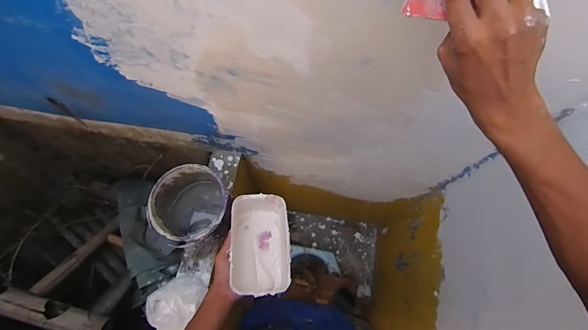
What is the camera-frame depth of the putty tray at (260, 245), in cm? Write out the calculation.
Edge pixels: (260, 193), (260, 296)
Real span across the view ~ 21.0 cm
Span in the image = 296 - 193 = 103 px
Focal length ~ 300 px
Distance from the camera = focal length * real span / span in the image = 300 * 21.0 / 103 = 61.2 cm
